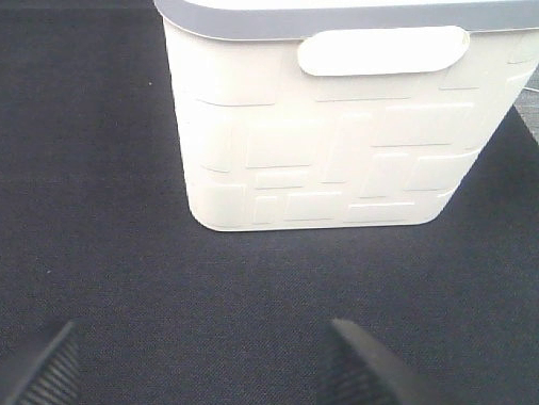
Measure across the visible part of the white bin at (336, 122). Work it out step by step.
True size ≈ 21.2 cm
Edges: (175, 107), (510, 107)
Size in pixels = 510 - 175 = 335 px
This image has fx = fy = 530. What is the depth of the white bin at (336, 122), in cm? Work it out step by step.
Distance from the camera = focal length * true size / size in pixels = 530 * 21.2 / 335 = 33.5 cm
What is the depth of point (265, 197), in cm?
40.9
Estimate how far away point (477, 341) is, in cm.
38.9
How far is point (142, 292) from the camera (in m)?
0.415
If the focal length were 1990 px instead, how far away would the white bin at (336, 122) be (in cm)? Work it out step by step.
Distance from the camera = focal length * true size / size in pixels = 1990 * 21.2 / 335 = 125.9 cm
